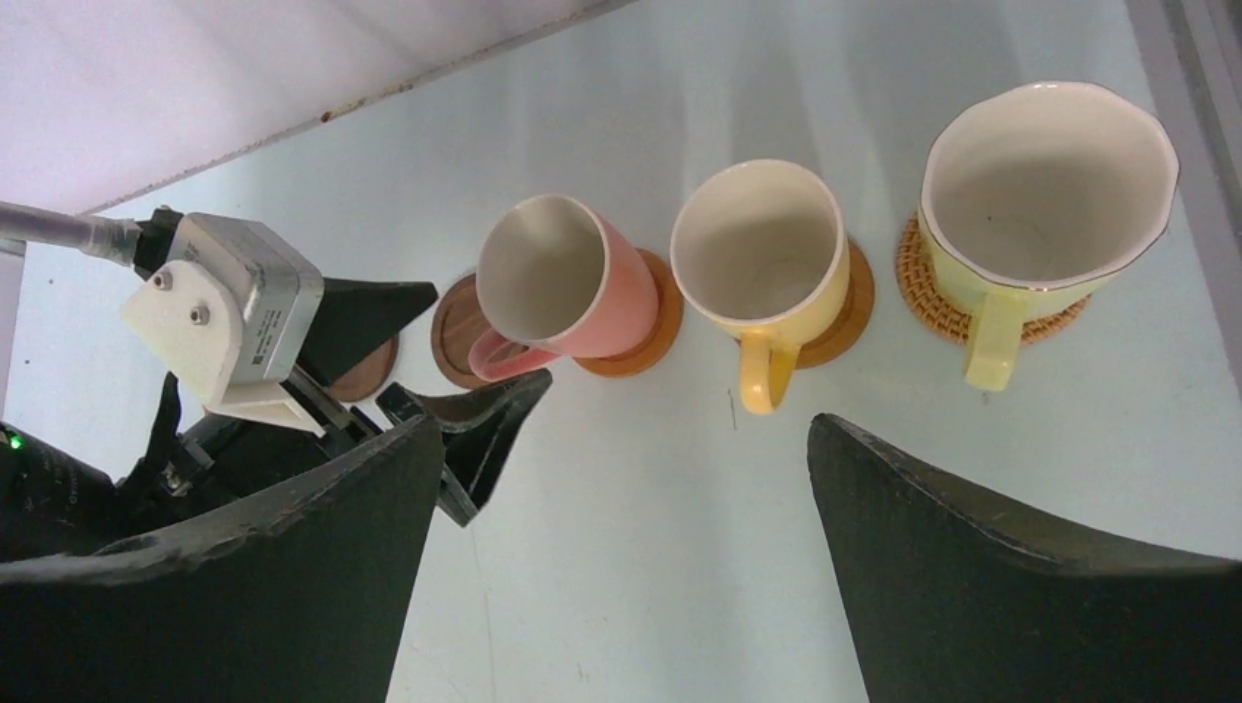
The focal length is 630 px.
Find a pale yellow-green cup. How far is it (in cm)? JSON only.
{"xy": [1049, 179], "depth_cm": 28.2}
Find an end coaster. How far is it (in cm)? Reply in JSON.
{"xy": [459, 322], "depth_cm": 47.9}
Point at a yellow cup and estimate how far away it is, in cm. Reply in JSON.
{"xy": [760, 259], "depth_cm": 36.4}
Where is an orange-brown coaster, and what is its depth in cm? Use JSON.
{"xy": [942, 318], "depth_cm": 34.6}
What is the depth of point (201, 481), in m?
0.23
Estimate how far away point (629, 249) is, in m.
0.35
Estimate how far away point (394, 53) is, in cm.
53.9
